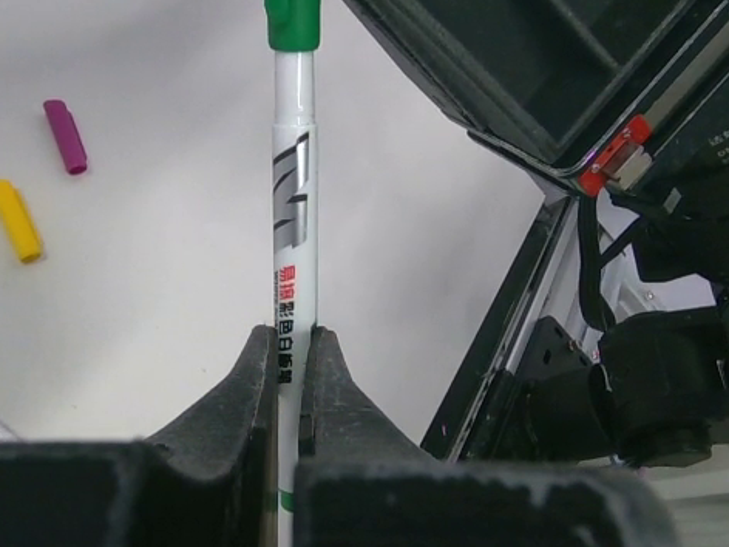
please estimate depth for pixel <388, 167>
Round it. roughly 0.49 m
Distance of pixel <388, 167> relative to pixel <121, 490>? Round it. roughly 0.47 m
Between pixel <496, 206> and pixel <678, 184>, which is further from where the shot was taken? pixel <496, 206>
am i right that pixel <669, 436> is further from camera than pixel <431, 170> no
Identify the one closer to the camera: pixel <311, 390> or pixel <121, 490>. pixel <121, 490>
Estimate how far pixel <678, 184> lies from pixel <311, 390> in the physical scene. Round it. roughly 0.14 m
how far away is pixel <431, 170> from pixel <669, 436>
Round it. roughly 0.28 m
